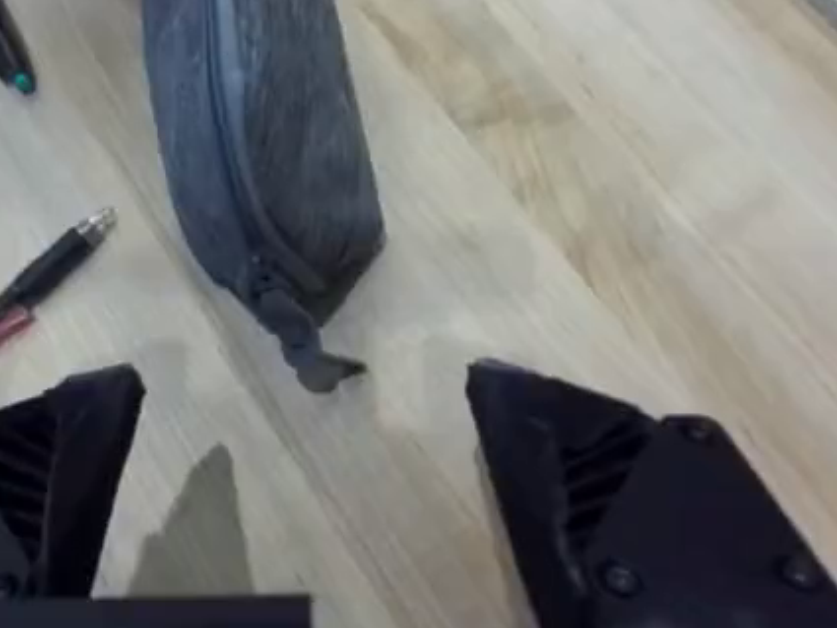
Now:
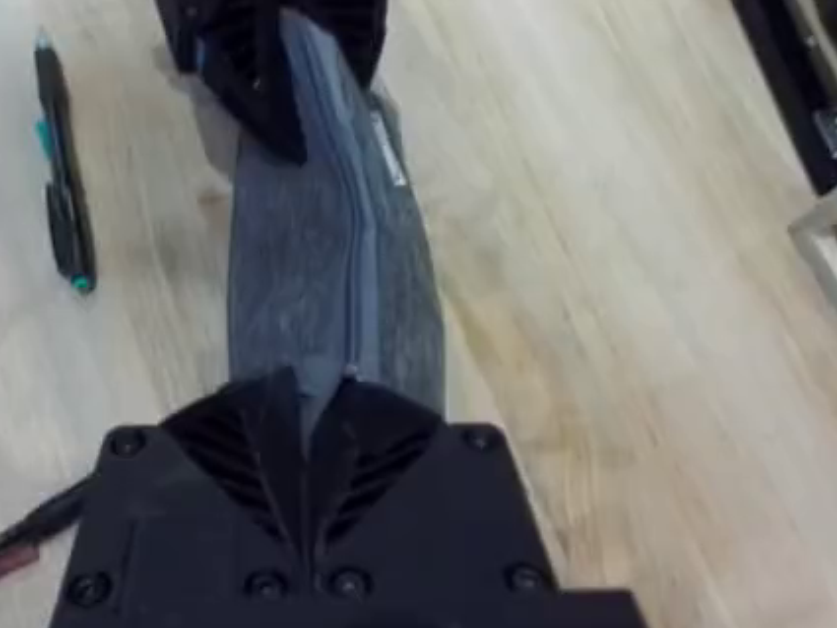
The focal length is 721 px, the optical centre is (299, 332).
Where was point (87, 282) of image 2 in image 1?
[27, 80]
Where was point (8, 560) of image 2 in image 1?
[4, 326]
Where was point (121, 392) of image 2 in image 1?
[80, 167]
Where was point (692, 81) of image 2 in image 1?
out of view
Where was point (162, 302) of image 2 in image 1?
[101, 83]
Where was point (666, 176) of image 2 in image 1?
out of view
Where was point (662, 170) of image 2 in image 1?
out of view
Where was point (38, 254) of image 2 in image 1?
out of view
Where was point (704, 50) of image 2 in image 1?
out of view
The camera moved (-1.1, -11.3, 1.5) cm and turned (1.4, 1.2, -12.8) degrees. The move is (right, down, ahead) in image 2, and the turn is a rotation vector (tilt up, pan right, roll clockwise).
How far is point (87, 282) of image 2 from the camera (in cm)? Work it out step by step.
Match in image 1: (27, 80)
Lens distortion: small
Without the rotation = (27, 80) rotated by (-1.4, -1.2, 12.8) degrees = (73, 42)
Disparity in y = 42 − 282 = -240 px
Pixels from centre = 42 − 332 = -290 px
Depth = (focal length × move down − pixels from centre × move ahead) ÷ disparity = (721 × (-11.3) − (-290) × 1.5) ÷ (-240) = (-8147.3 − (-435)) ÷ (-240) = -7712.3 ÷ (-240) = 32.1 cm
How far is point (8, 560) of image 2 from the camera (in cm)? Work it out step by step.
Match in image 1: (4, 326)
Lens distortion: small
Without the rotation = (4, 326) rotated by (-1.4, -1.2, 12.8) degrees = (-7, 276)
Disparity in y = 276 − 560 = -284 px
Pixels from centre = 276 − 332 = -56 px
Depth = (focal length × move down − pixels from centre × move ahead) ÷ disparity = (721 × (-11.3) − (-56) × 1.5) ÷ (-284) = (-8147.3 − (-84)) ÷ (-284) = -8063.3 ÷ (-284) = 28.4 cm
